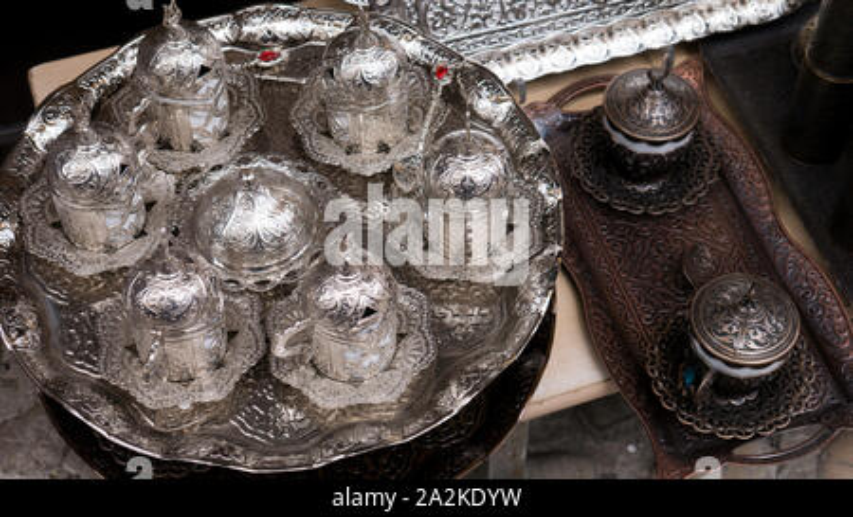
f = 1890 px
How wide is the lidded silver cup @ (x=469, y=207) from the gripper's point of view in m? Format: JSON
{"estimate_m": 0.07}
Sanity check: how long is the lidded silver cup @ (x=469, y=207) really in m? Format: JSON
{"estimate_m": 0.10}
